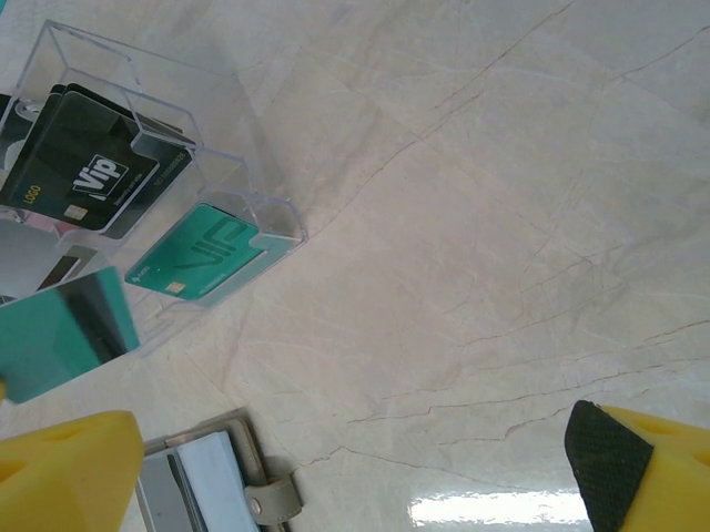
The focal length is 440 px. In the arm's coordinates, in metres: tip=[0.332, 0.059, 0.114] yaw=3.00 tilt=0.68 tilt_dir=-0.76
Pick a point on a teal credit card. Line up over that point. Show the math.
Teal credit card: at (205, 248)
Where the gripper would land: (496, 333)
Offset right in the picture ≈ -0.140 m
Offset up in the picture ≈ 0.036 m
Picture right, in the arm's axes = (cos(yaw), sin(yaw)) = (cos(3.00), sin(3.00)) = (-0.990, 0.141)
Picture up, in the arm's axes = (-sin(yaw), cos(yaw)) = (-0.141, -0.990)
Move = offset right × picture right + offset up × picture up = -0.140 × (-0.990, 0.141) + 0.036 × (-0.141, -0.990) = (0.134, -0.055) m
New position = tip + move = (0.332, 0.059) + (0.134, -0.055) = (0.466, 0.004) m
Distance to move = √(0.134² + (-0.055)²) = 0.145 m
Already lined up (within 0.02 m)? 0.145 ≥ 0.02, so no
